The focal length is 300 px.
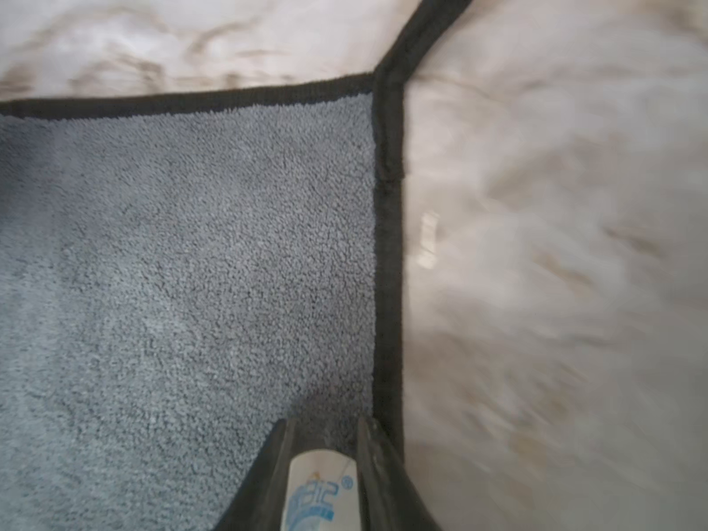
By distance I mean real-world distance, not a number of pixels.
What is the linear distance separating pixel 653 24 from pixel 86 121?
0.202 metres

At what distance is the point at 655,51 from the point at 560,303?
76 mm

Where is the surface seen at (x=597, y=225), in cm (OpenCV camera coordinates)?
(7.2, -1.1, 9.6)

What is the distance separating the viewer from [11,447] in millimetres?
100

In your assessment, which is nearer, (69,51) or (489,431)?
(489,431)

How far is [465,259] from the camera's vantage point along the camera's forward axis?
0.324ft

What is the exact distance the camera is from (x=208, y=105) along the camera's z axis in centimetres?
10.9

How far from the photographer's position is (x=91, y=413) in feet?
0.329

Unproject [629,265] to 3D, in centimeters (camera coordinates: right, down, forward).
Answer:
(8.0, 0.0, 9.5)

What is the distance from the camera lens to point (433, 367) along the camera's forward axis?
9.8 cm

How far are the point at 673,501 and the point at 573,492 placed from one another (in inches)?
0.96

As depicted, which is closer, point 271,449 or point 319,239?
point 271,449

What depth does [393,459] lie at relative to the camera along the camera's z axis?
76mm

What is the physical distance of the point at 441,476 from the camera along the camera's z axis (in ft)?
0.314

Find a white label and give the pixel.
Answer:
(319, 492)

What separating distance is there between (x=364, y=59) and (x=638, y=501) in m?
0.150

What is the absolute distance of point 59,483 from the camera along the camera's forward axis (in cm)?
9.9
